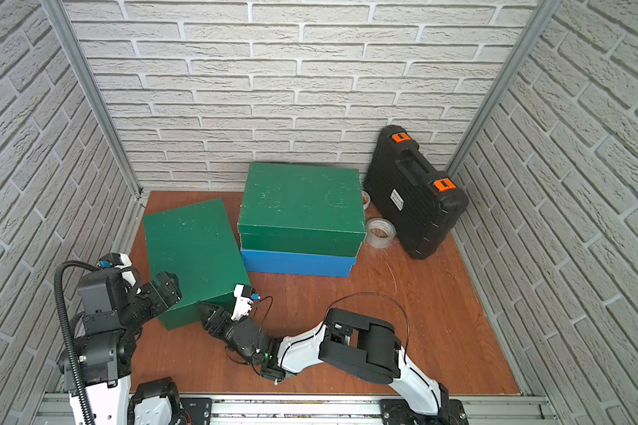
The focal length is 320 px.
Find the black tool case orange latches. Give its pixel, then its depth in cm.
(396, 160), 99.3 cm
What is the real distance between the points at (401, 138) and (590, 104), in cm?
42.0
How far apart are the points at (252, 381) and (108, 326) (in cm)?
45.9
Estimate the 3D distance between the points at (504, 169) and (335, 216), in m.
0.535
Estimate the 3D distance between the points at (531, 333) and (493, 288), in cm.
16.6
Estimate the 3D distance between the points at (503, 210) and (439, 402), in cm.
59.8
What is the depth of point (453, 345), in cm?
87.4
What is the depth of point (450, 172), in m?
1.168
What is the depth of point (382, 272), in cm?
101.6
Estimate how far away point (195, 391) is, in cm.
79.6
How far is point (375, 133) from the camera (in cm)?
108.0
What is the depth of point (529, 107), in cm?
84.0
